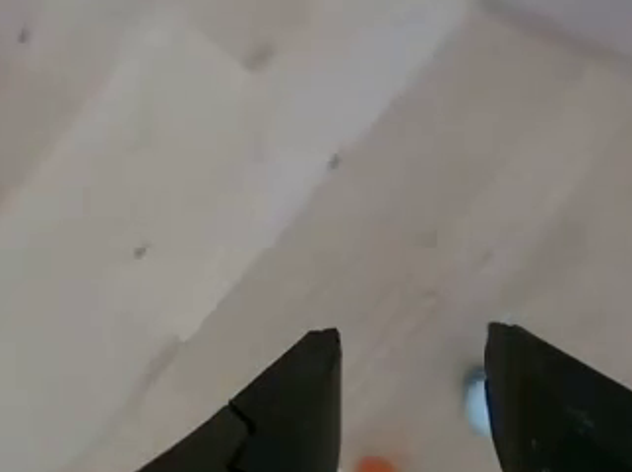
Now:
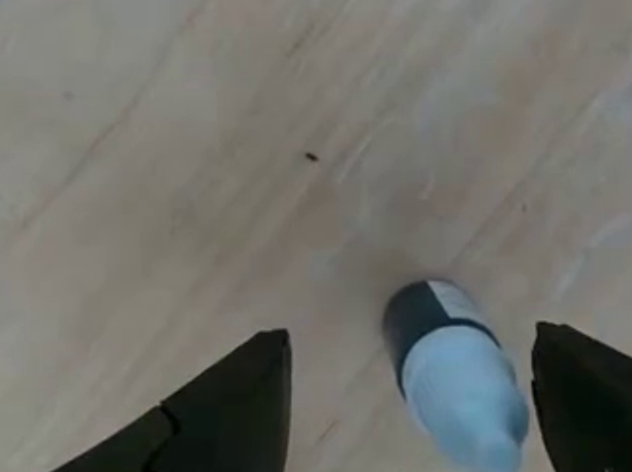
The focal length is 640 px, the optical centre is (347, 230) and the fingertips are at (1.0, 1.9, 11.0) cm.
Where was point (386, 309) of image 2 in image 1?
[463, 375]
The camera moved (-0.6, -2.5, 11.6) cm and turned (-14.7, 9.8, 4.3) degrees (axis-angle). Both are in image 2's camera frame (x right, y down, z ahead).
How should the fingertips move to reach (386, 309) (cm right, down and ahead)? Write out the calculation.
Same point in image 1: (463, 375)
Lens distortion: small
Corrected for the turn = (463, 375) rotated by (14.7, -9.8, -4.3) degrees = (354, 202)
Disparity in y = 202 - 309 = -107 px
Pixels from centre = 202 - 230 = -28 px
Depth = (focal length × move down - pixels from centre × move ahead) / disparity = (640 × (-2.5) - (-28) × 11.6) / (-107) = (-1600 - (-324.8)) / (-107) = -1275.2 / (-107) = 11.9 cm
Right of the camera = (x - centre x) × depth / focal length = (386 - 347) × 11.9 / 640 = 0.7 cm
Down from the camera = (y - centre y) × depth / focal length = (309 - 230) × 11.9 / 640 = 1.5 cm
From the fingertips = (right, down, depth) - fingertips = (0.7, 1.5, 11.9) - (1.0, 1.9, 11.0) = (-0.3, -0.4, 0.9) cm
Between the fingers? maybe
